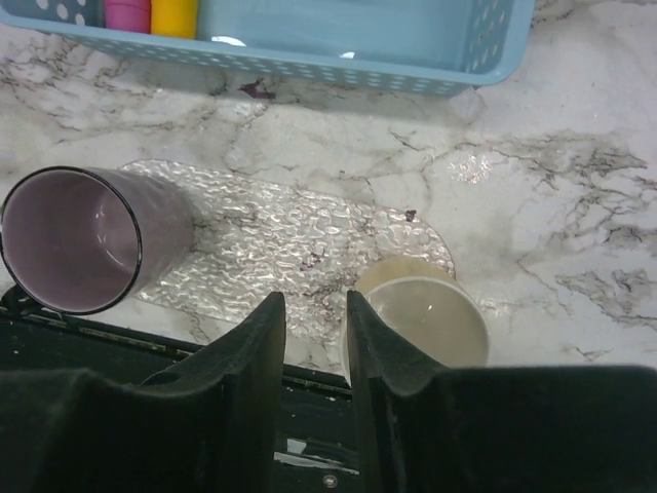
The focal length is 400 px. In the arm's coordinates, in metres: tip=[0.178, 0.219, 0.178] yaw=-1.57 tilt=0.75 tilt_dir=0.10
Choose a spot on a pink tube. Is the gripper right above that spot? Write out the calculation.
Pink tube: at (133, 17)
Spot straight below the gripper: (345, 247)
Error right in the image ≈ -0.137 m
Error up in the image ≈ 0.160 m
Image right, in the arm's axes = (cos(yaw), sin(yaw)) = (cos(-1.57), sin(-1.57)) = (0.001, -1.000)
Image up, in the arm's axes = (-sin(yaw), cos(yaw)) = (1.000, 0.001)
Move = error right * image right + error up * image up = -0.137 * (0.001, -1.000) + 0.160 * (1.000, 0.001) = (0.160, 0.137) m
New position = tip + move = (0.178, 0.219) + (0.160, 0.137) = (0.338, 0.356) m
Distance to move = sqrt(0.160^2 + 0.137^2) = 0.211 m
Lined up (within 0.02 m)? 0.211 >= 0.02, so no
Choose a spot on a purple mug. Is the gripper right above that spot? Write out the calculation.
Purple mug: at (89, 235)
Spot straight below the gripper: (345, 247)
Error right in the image ≈ -0.192 m
Error up in the image ≈ 0.013 m
Image right, in the arm's axes = (cos(yaw), sin(yaw)) = (cos(-1.57), sin(-1.57)) = (0.001, -1.000)
Image up, in the arm's axes = (-sin(yaw), cos(yaw)) = (1.000, 0.001)
Move = error right * image right + error up * image up = -0.192 * (0.001, -1.000) + 0.013 * (1.000, 0.001) = (0.013, 0.192) m
New position = tip + move = (0.178, 0.219) + (0.013, 0.192) = (0.191, 0.411) m
Distance to move = sqrt(0.013^2 + 0.192^2) = 0.192 m
Lined up (within 0.02 m)? 0.192 >= 0.02, so no
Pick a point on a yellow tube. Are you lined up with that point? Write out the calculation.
Yellow tube: at (171, 15)
Spot straight below the gripper: (345, 247)
Error right in the image ≈ -0.113 m
Error up in the image ≈ 0.162 m
Image right, in the arm's axes = (cos(yaw), sin(yaw)) = (cos(-1.57), sin(-1.57)) = (0.001, -1.000)
Image up, in the arm's axes = (-sin(yaw), cos(yaw)) = (1.000, 0.001)
Move = error right * image right + error up * image up = -0.113 * (0.001, -1.000) + 0.162 * (1.000, 0.001) = (0.162, 0.113) m
New position = tip + move = (0.178, 0.219) + (0.162, 0.113) = (0.340, 0.332) m
Distance to move = sqrt(0.162^2 + 0.113^2) = 0.198 m
Lined up (within 0.02 m)? 0.198 >= 0.02, so no
